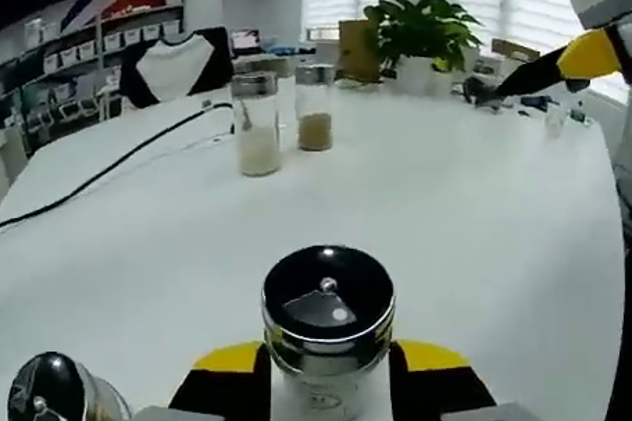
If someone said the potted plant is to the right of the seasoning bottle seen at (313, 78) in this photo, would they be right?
yes
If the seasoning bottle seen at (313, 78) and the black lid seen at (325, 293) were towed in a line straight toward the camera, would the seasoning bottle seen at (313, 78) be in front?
no
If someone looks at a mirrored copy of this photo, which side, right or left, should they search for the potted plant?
left
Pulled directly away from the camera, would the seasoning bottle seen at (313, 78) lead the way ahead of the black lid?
yes
